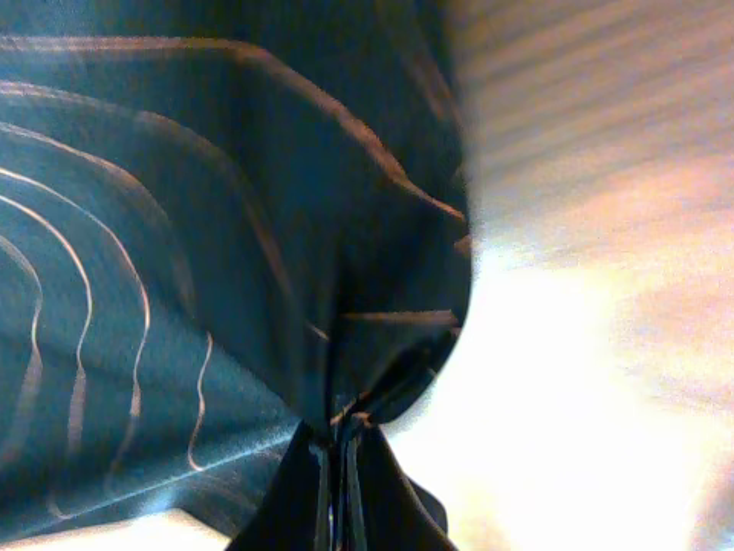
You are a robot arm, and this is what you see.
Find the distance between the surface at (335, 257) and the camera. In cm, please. 10.3 centimeters
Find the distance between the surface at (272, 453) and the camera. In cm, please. 13.2 centimeters
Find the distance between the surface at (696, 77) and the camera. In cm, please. 9.0 centimeters
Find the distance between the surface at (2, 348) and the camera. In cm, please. 11.5 centimeters
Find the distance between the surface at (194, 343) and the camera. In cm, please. 11.5 centimeters
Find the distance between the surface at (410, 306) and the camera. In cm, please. 11.1 centimeters
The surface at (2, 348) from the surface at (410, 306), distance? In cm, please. 9.9 centimeters
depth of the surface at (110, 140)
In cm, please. 9.2 centimeters
